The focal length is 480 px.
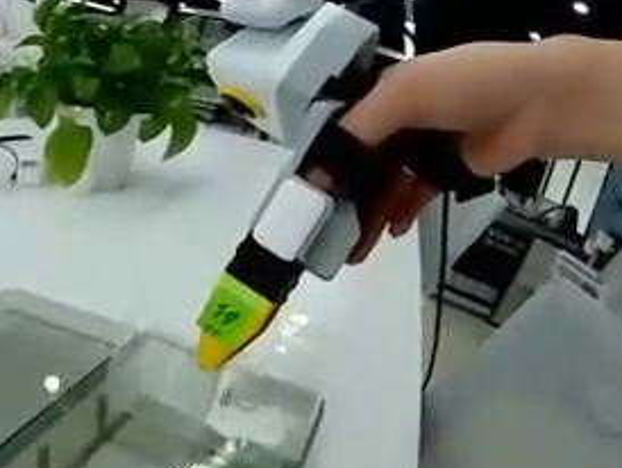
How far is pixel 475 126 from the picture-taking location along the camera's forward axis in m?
0.206

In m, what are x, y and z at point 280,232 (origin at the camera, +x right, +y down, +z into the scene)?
(-0.012, -0.001, 0.196)

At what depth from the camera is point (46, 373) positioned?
22.9 cm

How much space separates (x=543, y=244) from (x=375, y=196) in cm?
292.4

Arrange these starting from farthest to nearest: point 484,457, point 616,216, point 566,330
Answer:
1. point 616,216
2. point 566,330
3. point 484,457

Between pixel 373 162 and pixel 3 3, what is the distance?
158.6cm

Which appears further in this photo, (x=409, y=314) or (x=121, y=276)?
(x=409, y=314)

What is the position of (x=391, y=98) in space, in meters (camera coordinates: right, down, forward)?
(0.035, -0.059, 0.199)

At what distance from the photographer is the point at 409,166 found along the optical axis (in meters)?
0.248

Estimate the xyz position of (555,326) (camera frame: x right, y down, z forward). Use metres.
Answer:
(0.183, 0.056, 0.318)

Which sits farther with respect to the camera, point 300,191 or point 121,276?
point 121,276

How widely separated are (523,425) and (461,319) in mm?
2832

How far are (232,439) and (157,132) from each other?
62.6 centimetres

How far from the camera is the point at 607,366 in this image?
0.832 feet

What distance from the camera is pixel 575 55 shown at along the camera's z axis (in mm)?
191

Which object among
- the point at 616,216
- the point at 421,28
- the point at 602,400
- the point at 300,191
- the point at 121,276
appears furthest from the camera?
the point at 421,28

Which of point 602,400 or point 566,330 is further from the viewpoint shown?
point 566,330

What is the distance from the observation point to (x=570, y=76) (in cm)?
19.1

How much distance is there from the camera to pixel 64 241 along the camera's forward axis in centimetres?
46.7

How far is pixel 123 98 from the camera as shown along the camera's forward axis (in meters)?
0.619

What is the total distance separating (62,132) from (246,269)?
502mm

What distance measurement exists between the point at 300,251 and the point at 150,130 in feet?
2.087

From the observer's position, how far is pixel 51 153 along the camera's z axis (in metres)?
0.571
